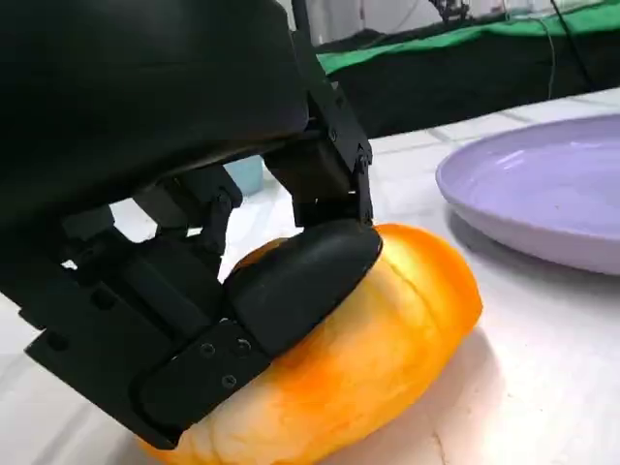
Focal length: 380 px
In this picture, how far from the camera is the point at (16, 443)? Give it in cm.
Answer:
14.3
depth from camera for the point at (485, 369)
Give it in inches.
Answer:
5.0
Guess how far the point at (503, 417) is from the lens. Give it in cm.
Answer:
11.0
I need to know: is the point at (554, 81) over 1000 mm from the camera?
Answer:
no
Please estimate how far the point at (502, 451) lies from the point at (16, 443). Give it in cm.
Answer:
17.0
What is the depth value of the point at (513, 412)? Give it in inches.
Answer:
4.3
